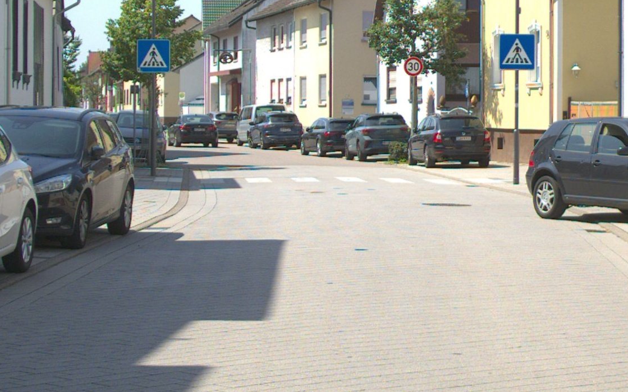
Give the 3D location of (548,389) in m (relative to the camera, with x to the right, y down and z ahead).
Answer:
(1.30, 1.06, 10.62)

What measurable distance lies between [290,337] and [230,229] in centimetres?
1167

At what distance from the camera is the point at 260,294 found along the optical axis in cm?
1589

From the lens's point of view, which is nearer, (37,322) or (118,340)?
(118,340)

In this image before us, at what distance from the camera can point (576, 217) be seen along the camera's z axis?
27.8 metres

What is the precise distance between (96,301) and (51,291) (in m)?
1.03

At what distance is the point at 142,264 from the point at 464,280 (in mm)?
3316

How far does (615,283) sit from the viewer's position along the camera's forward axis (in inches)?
689

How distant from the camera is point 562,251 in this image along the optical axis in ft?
68.8

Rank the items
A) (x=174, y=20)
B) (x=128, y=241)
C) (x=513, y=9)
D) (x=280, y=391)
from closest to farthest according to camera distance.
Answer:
(x=280, y=391)
(x=128, y=241)
(x=174, y=20)
(x=513, y=9)

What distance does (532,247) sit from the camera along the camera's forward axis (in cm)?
2163

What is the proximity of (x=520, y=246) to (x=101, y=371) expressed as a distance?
10.8 m

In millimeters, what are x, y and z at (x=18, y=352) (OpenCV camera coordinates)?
(-1864, 981, 12280)

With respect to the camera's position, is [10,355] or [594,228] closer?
[10,355]

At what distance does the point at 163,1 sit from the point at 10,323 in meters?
38.6

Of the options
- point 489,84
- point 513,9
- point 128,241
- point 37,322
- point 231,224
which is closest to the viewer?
point 37,322

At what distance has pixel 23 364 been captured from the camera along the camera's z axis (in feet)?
38.1

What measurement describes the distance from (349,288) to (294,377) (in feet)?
17.6

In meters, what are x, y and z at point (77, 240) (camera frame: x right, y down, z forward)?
(-2.47, 0.46, 20.30)

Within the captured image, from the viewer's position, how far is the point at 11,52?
37.3 meters

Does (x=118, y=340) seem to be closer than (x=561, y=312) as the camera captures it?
Yes

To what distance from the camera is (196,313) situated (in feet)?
47.5

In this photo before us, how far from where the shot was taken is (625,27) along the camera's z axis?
51742mm
